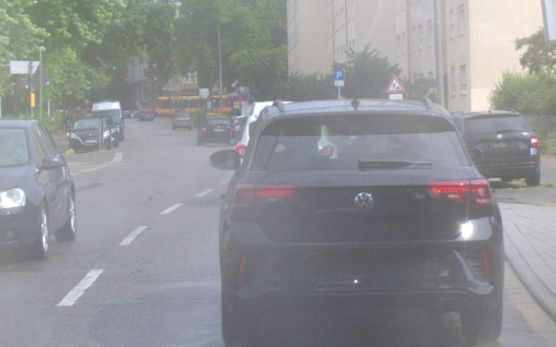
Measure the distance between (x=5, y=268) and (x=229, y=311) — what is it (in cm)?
767

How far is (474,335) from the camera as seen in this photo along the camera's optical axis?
34.2 feet

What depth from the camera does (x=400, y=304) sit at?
10433 mm

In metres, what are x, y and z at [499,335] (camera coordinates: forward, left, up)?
(10.39, -1.29, -0.94)

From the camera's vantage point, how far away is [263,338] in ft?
34.2

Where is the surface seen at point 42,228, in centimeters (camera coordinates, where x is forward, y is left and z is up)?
(1785, 237, -55)

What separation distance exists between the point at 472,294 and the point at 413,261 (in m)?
0.41

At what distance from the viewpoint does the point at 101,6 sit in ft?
205

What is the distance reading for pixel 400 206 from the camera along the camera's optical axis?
411 inches

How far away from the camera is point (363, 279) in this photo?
10.4 metres

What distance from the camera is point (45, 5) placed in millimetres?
62017

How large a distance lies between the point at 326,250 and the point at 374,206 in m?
0.39

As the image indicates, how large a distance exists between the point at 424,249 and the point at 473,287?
373 millimetres

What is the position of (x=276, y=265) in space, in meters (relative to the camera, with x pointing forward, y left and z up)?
(10.44, 0.01, -0.54)

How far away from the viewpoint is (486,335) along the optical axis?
10.5m

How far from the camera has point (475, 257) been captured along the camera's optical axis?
1044 cm

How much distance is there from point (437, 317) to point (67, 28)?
171 ft

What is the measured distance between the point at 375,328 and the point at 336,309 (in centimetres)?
26
